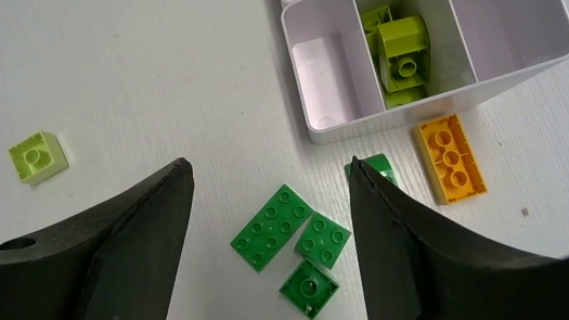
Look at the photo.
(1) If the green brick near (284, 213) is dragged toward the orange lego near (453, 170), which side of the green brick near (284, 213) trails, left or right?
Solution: Left
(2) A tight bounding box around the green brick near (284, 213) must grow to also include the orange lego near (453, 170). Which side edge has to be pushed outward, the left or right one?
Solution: Right
